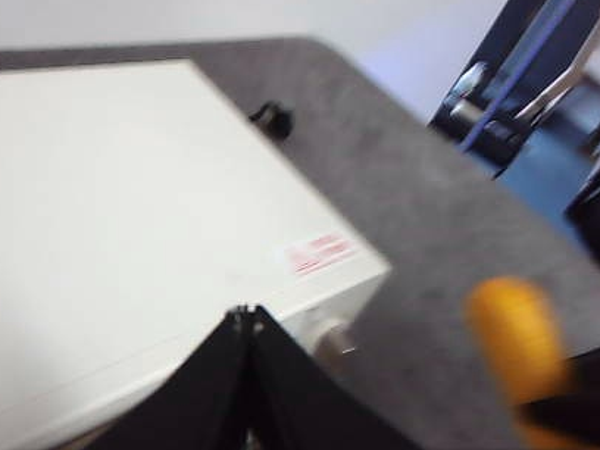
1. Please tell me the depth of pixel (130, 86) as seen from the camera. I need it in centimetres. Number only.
40.0
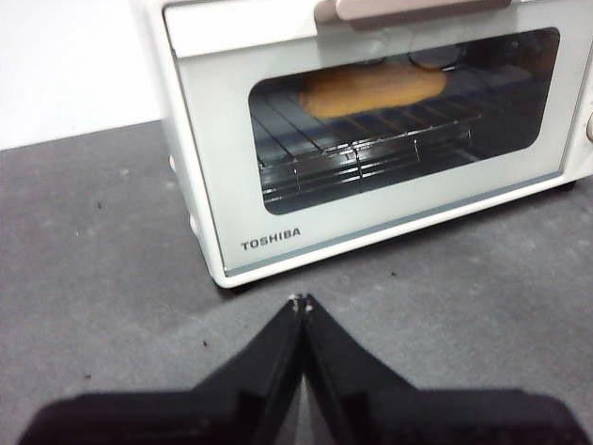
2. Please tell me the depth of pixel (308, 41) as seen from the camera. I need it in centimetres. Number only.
22.5
